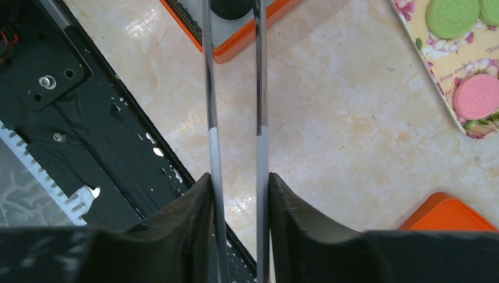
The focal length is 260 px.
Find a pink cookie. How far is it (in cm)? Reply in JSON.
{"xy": [475, 99], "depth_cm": 25.0}
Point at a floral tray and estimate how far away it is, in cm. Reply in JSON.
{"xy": [458, 58], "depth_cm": 24.9}
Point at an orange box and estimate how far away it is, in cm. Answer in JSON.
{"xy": [241, 38], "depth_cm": 20.2}
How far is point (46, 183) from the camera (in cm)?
26.4
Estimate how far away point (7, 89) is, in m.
0.245
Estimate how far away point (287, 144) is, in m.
0.266
